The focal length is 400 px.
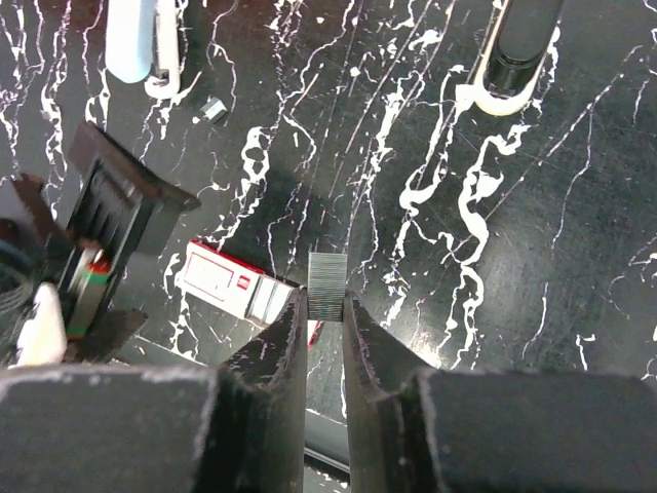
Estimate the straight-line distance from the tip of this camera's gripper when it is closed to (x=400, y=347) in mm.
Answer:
59

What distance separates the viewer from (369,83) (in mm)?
289

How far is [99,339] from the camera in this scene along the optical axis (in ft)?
0.767

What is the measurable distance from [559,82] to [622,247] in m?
0.112

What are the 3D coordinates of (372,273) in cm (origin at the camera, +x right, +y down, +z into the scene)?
(2.9, 1.7, 29.5)

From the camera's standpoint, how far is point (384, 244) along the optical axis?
11.48 inches

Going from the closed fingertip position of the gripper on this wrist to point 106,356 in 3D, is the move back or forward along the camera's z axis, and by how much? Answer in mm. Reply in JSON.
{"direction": "forward", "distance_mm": 80}

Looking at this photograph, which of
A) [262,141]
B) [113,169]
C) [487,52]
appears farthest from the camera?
[262,141]

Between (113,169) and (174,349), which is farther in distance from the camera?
(174,349)

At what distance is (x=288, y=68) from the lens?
0.305 metres

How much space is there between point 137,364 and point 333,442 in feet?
0.635

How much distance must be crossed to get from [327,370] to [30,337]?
0.206 meters

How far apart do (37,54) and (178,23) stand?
156 millimetres

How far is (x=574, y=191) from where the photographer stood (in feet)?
0.839

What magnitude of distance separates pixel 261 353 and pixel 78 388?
5.7 cm

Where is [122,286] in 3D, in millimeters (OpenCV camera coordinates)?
(-189, 32, 360)

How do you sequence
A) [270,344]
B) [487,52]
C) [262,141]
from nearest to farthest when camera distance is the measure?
[270,344] → [487,52] → [262,141]

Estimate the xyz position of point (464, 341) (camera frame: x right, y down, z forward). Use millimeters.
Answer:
(92, 63, 279)

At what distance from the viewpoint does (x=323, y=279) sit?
0.139 meters

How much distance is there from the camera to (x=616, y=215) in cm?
25.0

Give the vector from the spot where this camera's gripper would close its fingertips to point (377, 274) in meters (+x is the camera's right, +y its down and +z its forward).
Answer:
(0.034, -0.002, 0.145)

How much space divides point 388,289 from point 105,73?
1.022 feet

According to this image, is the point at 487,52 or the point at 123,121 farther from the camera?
the point at 123,121

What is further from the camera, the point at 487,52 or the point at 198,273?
the point at 198,273

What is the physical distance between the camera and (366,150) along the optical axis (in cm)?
29.2

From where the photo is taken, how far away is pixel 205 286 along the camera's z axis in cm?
32.2

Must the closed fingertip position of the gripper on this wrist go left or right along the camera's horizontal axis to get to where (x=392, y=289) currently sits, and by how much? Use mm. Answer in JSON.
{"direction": "right", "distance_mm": 45}
